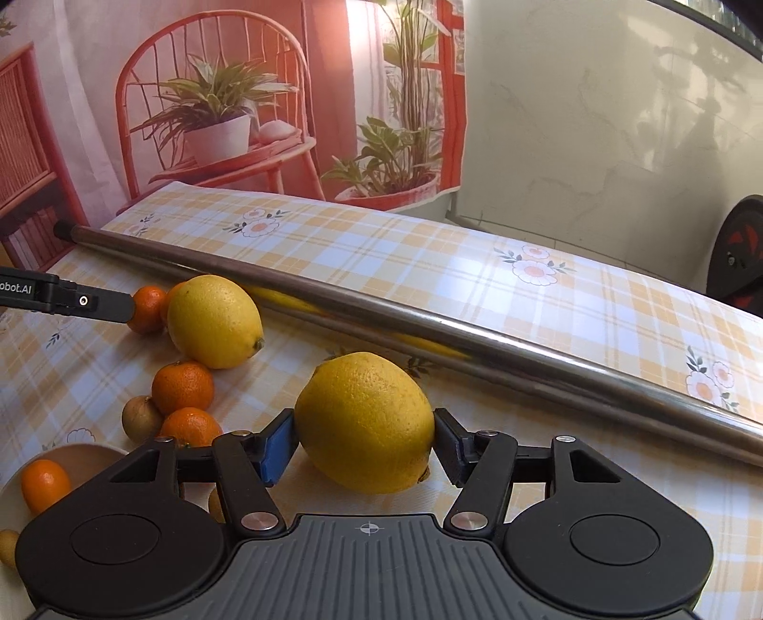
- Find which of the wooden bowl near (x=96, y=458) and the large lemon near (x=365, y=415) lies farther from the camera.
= wooden bowl
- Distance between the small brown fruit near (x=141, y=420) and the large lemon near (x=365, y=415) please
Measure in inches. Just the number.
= 5.3
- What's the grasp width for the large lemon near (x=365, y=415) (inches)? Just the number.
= 1.9
